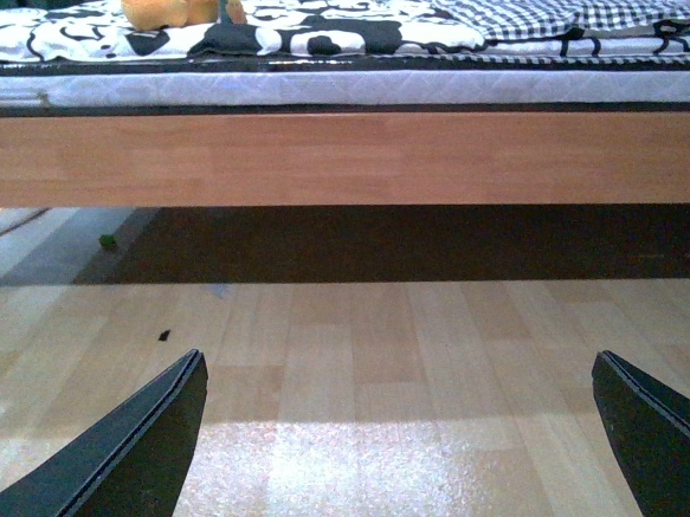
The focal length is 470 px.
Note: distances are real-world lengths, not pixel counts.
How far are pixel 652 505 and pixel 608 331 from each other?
0.998 metres

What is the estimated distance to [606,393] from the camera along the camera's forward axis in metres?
0.095

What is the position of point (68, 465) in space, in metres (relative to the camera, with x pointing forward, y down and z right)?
(0.069, 0.030, -0.040)

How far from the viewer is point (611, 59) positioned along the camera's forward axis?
806 mm

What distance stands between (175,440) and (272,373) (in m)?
0.819

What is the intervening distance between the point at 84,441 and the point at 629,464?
0.318 ft

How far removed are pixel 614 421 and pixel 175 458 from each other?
8.6cm

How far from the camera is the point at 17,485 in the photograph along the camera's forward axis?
66 millimetres

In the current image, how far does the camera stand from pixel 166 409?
0.273ft

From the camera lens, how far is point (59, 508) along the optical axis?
2.43 inches

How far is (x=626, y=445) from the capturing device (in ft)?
0.289

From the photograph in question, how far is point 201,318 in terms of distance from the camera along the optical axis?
3.336ft

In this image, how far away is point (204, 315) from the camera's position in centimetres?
102.4

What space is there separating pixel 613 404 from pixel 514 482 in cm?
66.6

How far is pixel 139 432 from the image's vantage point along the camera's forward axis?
0.076 meters

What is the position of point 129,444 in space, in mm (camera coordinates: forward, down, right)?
(74, 29, -34)

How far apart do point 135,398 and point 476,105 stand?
82.3 cm

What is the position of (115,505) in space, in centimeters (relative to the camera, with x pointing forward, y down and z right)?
(7.1, 3.7, -3.5)
